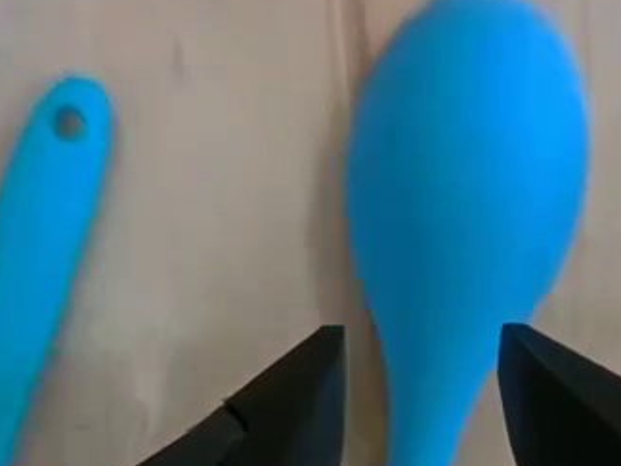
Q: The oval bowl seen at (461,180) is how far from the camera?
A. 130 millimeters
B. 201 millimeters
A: A
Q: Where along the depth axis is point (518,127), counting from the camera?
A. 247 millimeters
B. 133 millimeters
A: B
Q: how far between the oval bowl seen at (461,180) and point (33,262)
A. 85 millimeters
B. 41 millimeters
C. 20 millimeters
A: A
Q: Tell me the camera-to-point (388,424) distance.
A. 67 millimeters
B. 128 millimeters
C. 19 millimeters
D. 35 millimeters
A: B
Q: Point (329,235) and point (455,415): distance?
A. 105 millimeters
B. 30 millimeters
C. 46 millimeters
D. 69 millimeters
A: C
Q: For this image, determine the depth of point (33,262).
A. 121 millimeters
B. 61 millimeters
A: A
